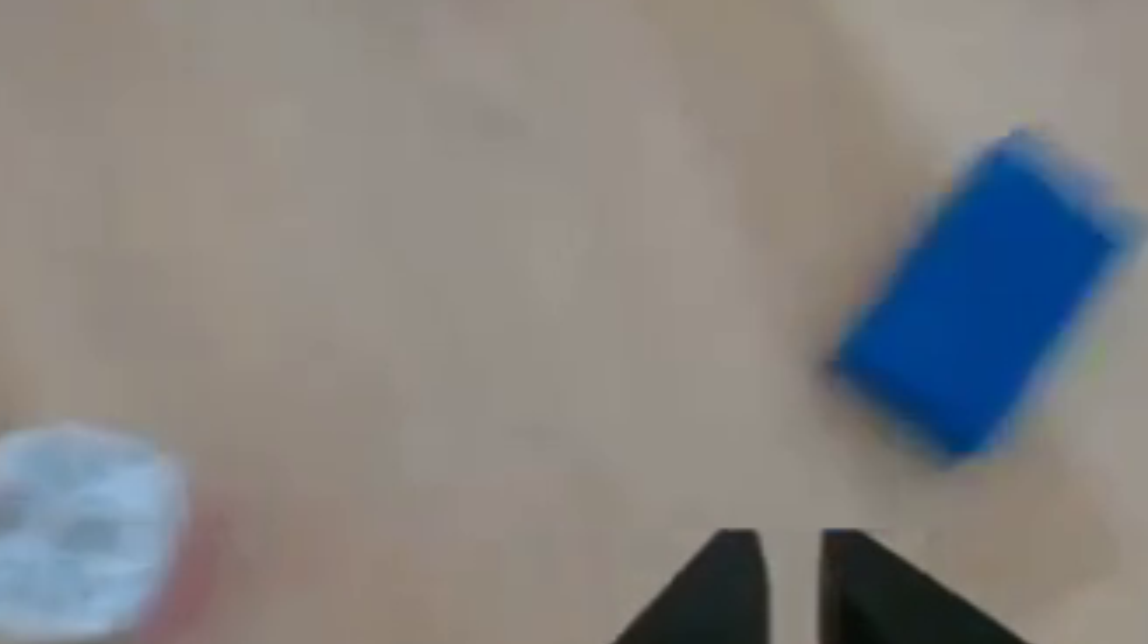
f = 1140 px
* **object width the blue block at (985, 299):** 36 millimetres
